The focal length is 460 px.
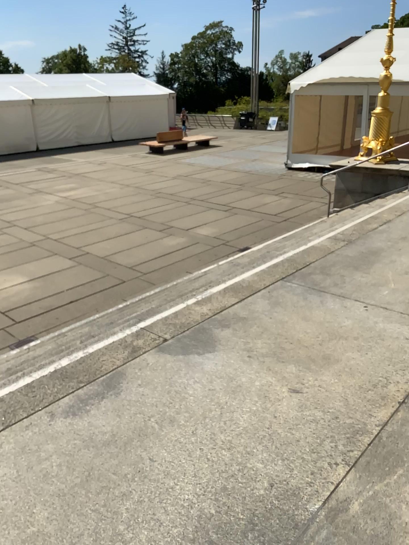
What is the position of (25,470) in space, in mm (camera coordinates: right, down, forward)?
(-768, 880, 1972)

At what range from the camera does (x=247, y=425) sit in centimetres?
219

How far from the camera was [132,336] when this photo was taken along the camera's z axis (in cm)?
304

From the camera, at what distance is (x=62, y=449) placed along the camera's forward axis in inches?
82.1

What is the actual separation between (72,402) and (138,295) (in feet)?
4.33

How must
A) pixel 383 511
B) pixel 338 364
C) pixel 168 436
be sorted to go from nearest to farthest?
pixel 383 511 → pixel 168 436 → pixel 338 364

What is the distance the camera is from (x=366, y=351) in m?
2.79

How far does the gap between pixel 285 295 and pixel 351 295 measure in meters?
0.51

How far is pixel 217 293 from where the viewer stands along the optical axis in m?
3.60

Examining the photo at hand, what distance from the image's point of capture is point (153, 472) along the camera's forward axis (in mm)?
1938

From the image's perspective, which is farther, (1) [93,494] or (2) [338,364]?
(2) [338,364]

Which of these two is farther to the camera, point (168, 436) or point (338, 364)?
point (338, 364)

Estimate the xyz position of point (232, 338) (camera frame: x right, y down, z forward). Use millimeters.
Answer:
(187, 470, 2986)

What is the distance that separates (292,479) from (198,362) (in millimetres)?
982

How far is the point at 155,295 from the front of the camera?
142 inches

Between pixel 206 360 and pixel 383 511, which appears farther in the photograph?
pixel 206 360

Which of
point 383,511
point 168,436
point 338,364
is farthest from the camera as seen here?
point 338,364

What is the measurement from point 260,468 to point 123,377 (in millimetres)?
991

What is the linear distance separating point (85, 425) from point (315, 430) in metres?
1.11

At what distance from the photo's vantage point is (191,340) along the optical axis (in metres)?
2.98

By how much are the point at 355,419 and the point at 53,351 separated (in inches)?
71.5

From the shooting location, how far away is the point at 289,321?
10.4 feet

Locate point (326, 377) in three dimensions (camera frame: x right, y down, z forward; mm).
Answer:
(682, 616, 2551)
